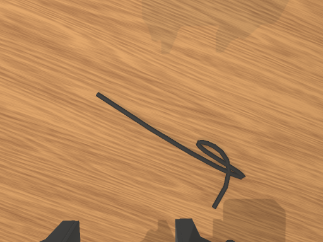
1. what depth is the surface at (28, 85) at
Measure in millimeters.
Somewhere near 321 mm.
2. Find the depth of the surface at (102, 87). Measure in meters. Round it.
About 0.32 m from the camera.
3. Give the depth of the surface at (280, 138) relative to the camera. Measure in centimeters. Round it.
The surface at (280, 138) sits about 34 cm away.
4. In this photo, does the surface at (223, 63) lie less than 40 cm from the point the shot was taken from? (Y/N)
Y.
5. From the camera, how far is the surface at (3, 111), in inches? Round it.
It's roughly 13 in from the lens.
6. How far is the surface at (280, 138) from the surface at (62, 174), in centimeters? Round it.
Straight line: 29 cm.
